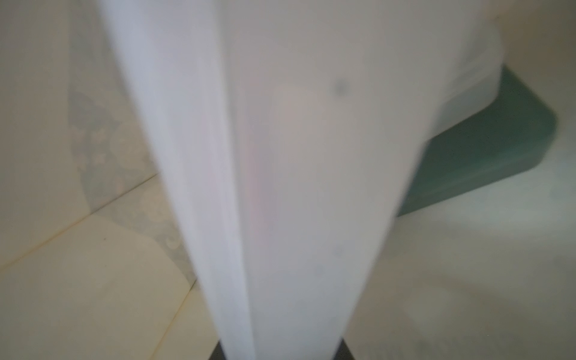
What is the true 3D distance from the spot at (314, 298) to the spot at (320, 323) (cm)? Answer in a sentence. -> Measured in 3D, the distance from the spot at (314, 298) to the spot at (320, 323) is 1.0 cm.
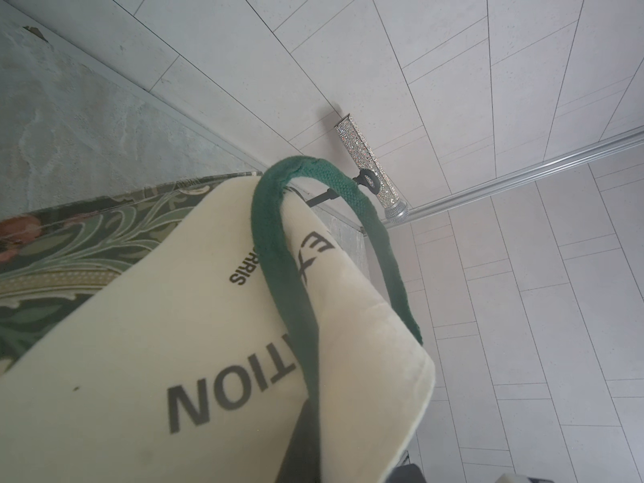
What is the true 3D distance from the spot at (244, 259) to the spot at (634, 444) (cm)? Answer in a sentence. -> Measured in 3D, the distance from the spot at (244, 259) to the spot at (634, 444) is 100.5 cm.
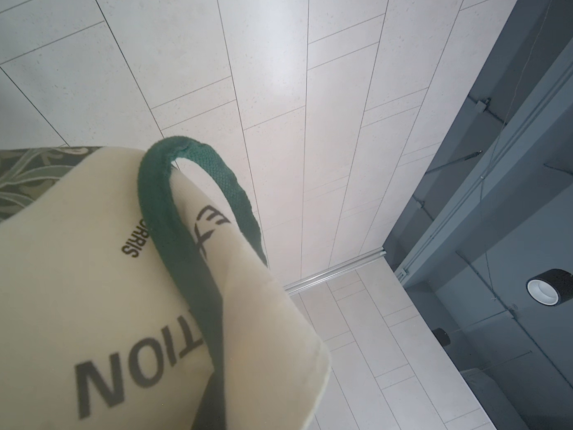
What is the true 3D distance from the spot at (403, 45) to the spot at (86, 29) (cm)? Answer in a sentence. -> Measured in 3D, the distance from the spot at (403, 45) to the spot at (86, 29) is 47.4 cm.
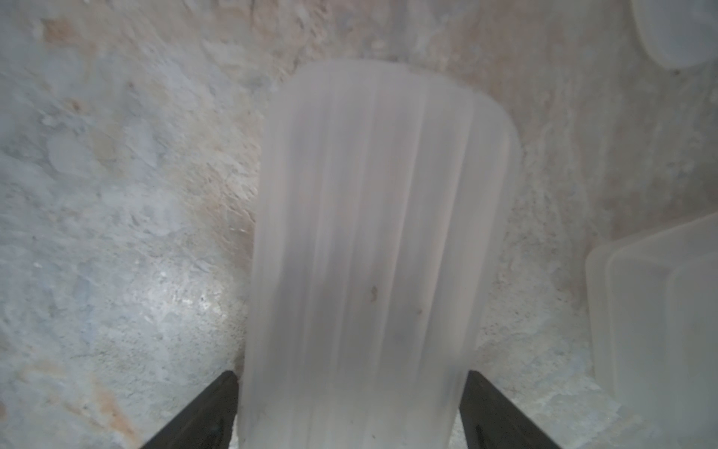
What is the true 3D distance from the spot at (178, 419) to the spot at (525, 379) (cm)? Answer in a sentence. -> Measured in 3D, the distance from the spot at (178, 419) to the spot at (525, 379) is 13.2 cm.
